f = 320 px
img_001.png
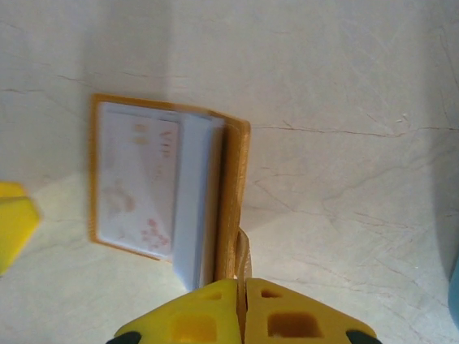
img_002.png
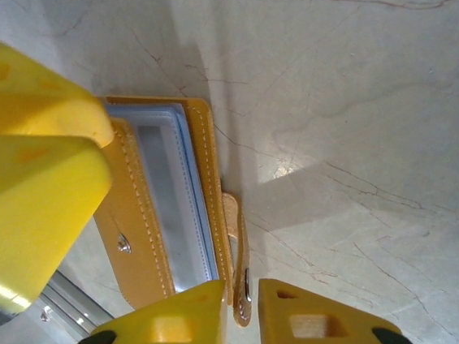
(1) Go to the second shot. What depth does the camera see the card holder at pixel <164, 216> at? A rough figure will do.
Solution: 15 cm
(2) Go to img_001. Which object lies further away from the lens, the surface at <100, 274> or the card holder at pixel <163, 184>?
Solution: The surface at <100, 274>
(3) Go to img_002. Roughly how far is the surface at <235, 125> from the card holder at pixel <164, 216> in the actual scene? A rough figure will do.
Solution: 6 cm
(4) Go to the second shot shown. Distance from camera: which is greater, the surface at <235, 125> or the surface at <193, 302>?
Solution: The surface at <235, 125>
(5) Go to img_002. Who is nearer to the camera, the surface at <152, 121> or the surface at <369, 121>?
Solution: The surface at <369, 121>
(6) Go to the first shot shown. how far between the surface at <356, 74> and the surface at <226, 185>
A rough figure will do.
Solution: 10 cm
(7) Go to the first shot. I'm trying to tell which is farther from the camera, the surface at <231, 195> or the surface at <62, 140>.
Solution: The surface at <62, 140>
